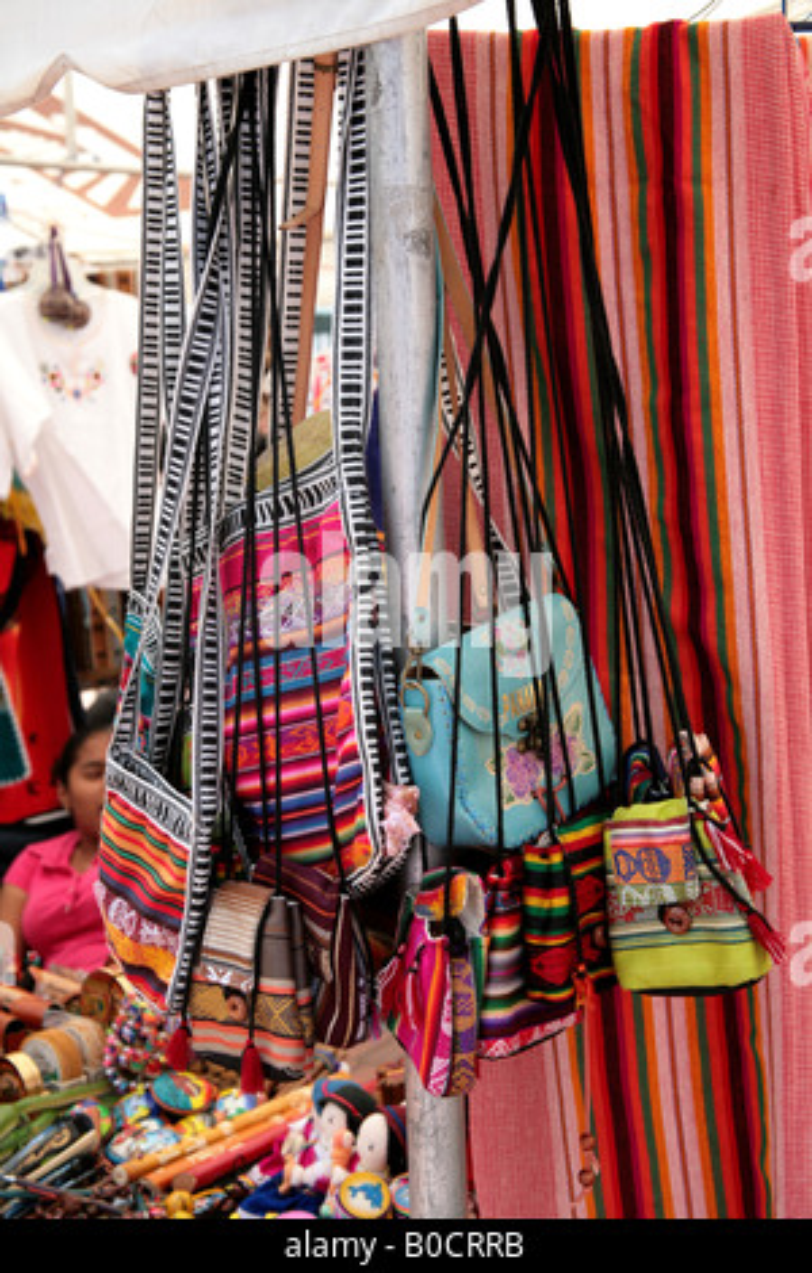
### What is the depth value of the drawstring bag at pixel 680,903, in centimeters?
141.1

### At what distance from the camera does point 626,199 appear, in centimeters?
167.1

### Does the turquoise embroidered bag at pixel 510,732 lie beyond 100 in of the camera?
No

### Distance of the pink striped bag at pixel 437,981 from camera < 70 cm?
No

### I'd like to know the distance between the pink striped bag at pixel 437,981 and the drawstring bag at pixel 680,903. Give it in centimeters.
21.1

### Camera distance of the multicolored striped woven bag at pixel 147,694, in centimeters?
157.5

